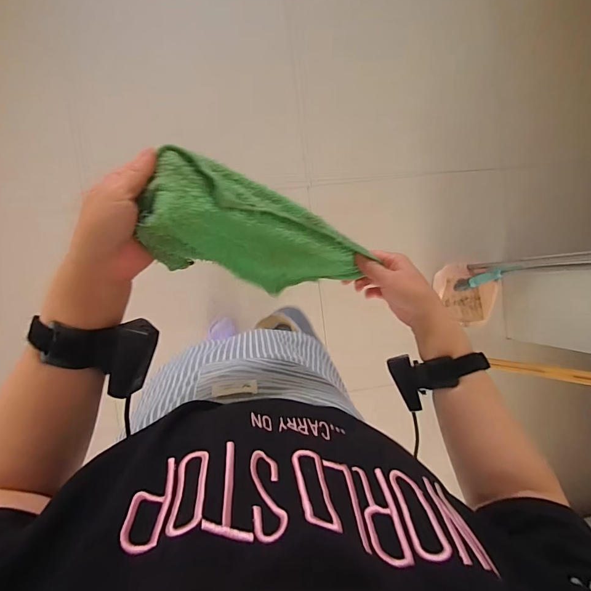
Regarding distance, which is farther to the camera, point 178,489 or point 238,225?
point 238,225

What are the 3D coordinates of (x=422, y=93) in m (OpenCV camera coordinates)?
(0.625, -0.997, 1.952)

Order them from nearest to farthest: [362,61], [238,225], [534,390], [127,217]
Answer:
[127,217], [238,225], [534,390], [362,61]

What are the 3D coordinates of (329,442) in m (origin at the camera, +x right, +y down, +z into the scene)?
(0.028, 0.124, 0.321)

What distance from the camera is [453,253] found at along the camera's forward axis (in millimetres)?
1680

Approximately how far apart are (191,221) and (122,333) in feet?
0.38

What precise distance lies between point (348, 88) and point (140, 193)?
1997 mm

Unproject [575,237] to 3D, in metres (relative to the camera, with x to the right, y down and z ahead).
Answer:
(1.060, -0.216, 1.511)

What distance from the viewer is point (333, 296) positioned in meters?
1.36

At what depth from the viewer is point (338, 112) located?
6.872 ft

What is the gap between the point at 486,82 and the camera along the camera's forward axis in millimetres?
1805

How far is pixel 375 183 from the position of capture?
6.287 feet

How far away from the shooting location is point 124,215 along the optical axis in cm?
31.9

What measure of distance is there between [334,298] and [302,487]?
3.648ft

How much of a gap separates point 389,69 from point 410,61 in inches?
4.05

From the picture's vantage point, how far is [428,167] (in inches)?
80.03

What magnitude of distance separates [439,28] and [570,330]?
4.829ft

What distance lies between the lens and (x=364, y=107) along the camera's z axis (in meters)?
2.06

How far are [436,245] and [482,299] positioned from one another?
0.38 meters

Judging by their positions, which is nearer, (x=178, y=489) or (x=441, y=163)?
(x=178, y=489)

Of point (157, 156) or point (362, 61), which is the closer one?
point (157, 156)

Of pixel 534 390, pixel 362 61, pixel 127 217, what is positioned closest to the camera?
pixel 127 217

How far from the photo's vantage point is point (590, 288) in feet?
3.60
